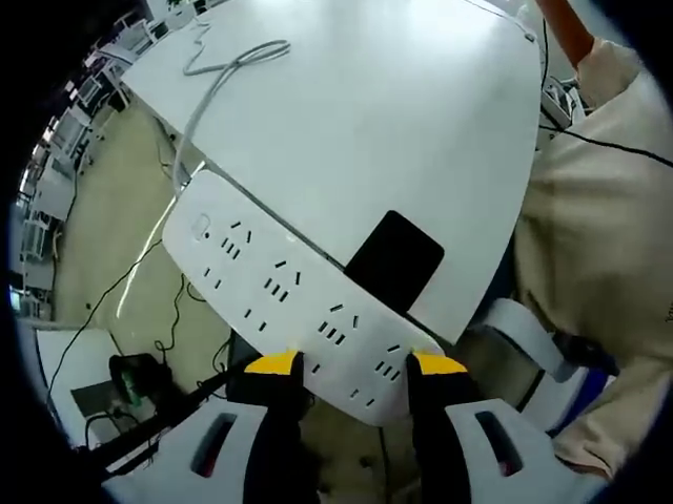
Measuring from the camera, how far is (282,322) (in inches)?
4.80

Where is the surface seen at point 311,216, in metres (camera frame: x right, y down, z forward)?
(-0.027, -0.024, 0.146)

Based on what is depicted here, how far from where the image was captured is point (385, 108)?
0.167 meters

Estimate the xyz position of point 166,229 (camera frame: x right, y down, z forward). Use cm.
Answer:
(-14.7, -1.8, 12.9)

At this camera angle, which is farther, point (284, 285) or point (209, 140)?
point (209, 140)

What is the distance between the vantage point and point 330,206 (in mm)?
148

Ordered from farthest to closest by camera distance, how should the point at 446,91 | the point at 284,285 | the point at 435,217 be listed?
the point at 446,91 > the point at 435,217 > the point at 284,285

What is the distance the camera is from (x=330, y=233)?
14.4cm

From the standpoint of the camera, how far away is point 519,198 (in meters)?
0.160

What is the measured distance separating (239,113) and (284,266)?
16.2cm

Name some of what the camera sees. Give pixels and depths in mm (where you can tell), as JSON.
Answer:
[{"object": "black bracket", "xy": [395, 261], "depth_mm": 142}, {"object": "white table", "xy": [400, 114], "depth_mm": 167}, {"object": "grey cable", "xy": [226, 68]}, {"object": "power strip", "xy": [283, 290], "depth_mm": 124}, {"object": "small switch", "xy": [202, 226], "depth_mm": 129}]

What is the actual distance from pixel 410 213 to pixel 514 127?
19.9 cm

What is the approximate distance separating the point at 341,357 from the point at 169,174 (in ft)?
4.635

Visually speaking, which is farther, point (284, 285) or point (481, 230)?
point (481, 230)

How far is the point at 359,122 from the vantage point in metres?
0.163

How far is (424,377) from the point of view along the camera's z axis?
78 mm

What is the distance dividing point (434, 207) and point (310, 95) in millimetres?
154

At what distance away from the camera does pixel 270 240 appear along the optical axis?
0.422ft
